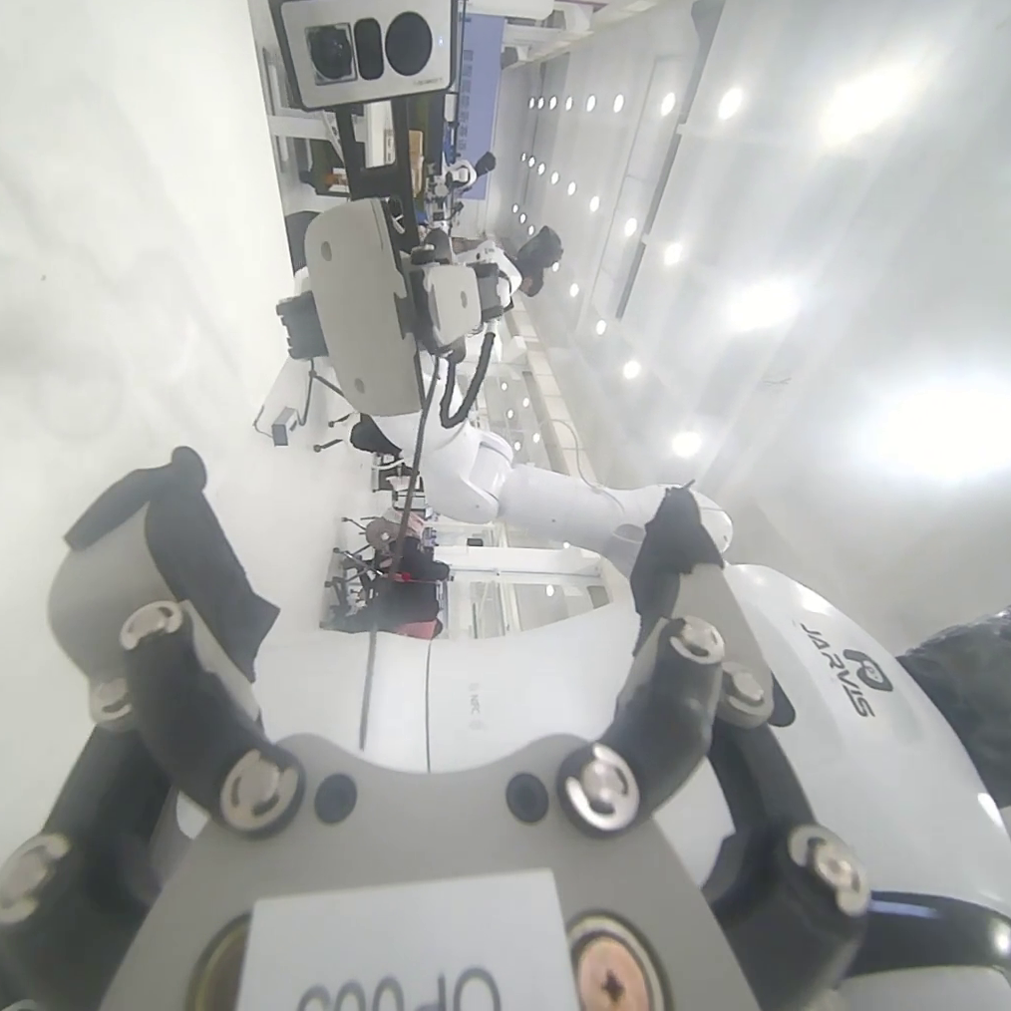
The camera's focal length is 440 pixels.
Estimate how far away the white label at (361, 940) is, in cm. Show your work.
Real size: about 3.5 cm
Edge pixels: (248, 940), (565, 940)
Apparent size = 565 - 248 = 317 px
Distance = focal length * real size / apparent size = 440 * 3.5 / 317 = 4.9 cm
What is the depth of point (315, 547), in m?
3.477
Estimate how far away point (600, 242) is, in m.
6.096
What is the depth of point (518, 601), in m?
5.255
